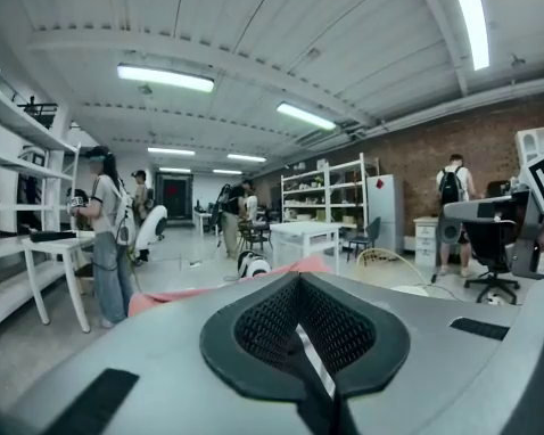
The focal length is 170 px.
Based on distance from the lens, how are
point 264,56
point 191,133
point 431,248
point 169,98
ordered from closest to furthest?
1. point 264,56
2. point 431,248
3. point 169,98
4. point 191,133

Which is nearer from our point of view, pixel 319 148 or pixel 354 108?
pixel 354 108

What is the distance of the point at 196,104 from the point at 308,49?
222.4cm

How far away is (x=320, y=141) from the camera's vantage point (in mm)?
3765

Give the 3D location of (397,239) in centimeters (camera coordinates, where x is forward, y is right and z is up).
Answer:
(260.1, 219.2, -46.7)

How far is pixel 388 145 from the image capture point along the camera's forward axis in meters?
2.87

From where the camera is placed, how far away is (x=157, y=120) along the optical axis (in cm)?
309.6

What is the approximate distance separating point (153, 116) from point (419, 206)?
18.497 feet

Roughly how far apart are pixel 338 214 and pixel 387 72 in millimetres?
3006

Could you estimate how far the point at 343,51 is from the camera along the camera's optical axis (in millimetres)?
1380

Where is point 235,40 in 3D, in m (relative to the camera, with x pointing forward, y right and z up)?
(1.325, -0.494, 1.942)

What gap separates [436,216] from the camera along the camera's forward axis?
225.6cm

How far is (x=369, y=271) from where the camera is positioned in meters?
2.43

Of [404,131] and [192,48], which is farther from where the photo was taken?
[404,131]

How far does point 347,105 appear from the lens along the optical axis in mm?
2532

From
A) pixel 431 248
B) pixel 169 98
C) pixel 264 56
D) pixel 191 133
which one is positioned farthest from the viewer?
pixel 191 133

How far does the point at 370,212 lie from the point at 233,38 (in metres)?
3.37

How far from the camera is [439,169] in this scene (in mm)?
2092

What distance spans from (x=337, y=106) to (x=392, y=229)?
92.92 inches

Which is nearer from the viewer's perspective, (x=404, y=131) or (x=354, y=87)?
(x=354, y=87)

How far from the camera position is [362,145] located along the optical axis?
341.2 cm

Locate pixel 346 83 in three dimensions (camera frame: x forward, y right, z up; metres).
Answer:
(1.978, 1.107, 2.027)

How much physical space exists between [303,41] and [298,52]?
0.18 meters
